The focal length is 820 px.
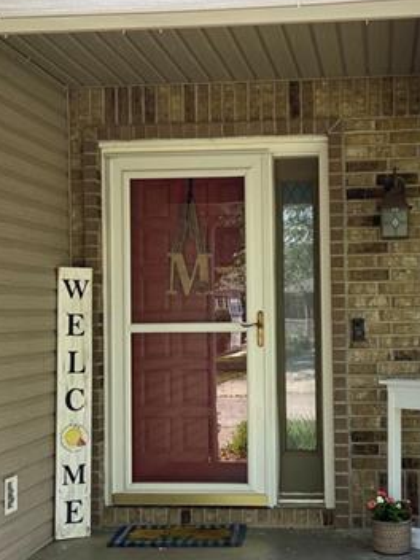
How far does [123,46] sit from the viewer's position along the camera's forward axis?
387 centimetres

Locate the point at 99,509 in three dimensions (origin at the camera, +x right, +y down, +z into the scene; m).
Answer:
(-0.60, 1.26, 4.51)

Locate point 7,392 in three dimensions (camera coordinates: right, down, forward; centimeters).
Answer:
(-94, 52, 390)

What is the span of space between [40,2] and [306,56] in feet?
5.43

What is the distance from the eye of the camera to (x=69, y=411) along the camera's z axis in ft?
14.5

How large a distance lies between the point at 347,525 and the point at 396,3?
280 cm

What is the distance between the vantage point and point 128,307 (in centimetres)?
462

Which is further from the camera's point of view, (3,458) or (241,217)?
(241,217)

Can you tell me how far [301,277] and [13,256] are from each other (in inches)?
60.8

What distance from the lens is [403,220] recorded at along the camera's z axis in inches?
165

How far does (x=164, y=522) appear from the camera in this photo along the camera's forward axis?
447 cm

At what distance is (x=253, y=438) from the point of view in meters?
4.44

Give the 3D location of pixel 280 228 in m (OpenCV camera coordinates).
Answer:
(0.40, -0.29, 4.57)

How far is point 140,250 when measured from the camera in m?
4.66

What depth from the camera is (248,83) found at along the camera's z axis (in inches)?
176

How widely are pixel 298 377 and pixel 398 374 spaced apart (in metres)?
0.58

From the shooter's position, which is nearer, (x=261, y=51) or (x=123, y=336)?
(x=261, y=51)

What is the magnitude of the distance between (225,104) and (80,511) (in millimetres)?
2305

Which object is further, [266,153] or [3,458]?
[266,153]

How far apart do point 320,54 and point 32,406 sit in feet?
7.33

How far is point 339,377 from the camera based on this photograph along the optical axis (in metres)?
4.29
